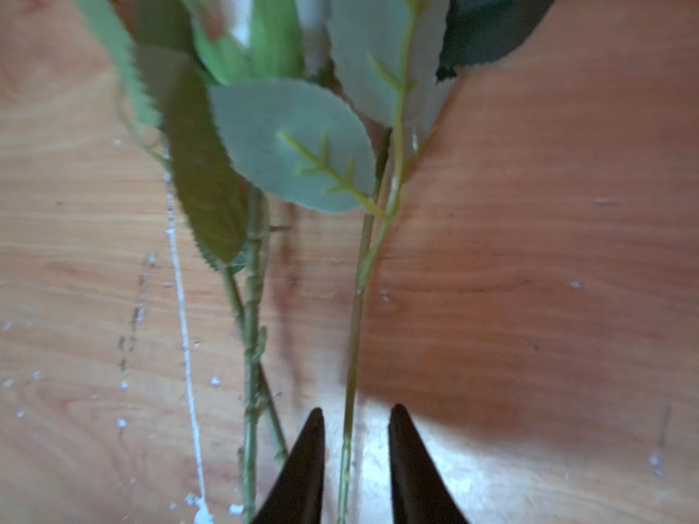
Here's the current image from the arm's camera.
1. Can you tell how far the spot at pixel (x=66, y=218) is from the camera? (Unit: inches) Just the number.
5.9
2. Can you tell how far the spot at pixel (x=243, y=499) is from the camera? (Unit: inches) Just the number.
4.9
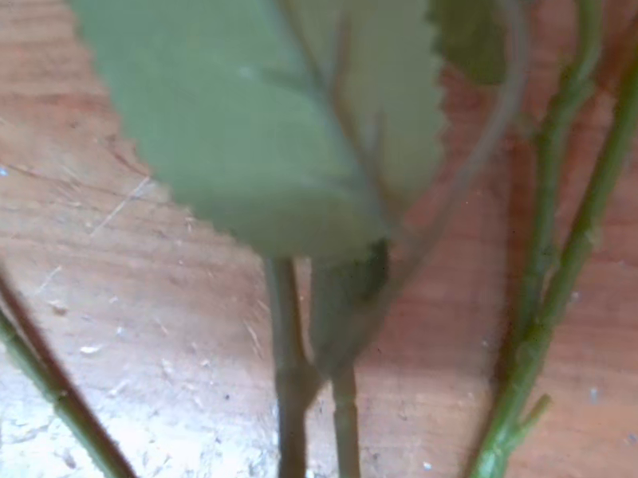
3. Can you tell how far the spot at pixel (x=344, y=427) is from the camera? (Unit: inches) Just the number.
5.2
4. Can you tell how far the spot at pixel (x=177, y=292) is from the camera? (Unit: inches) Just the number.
4.9
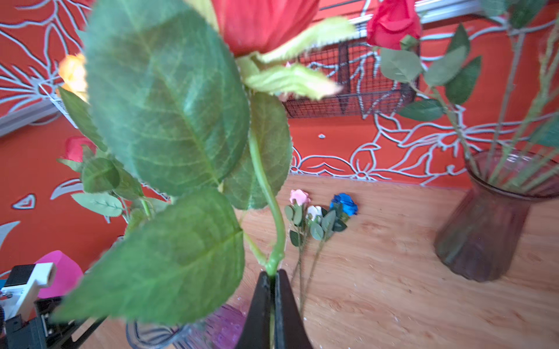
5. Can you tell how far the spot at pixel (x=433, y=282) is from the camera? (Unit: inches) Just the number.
14.7
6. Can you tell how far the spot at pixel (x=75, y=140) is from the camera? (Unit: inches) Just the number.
12.2
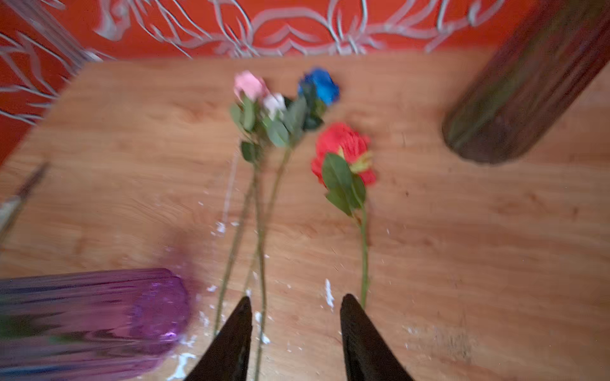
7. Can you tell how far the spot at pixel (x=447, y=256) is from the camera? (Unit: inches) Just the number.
10.2
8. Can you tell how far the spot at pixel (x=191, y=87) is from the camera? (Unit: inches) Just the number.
19.4
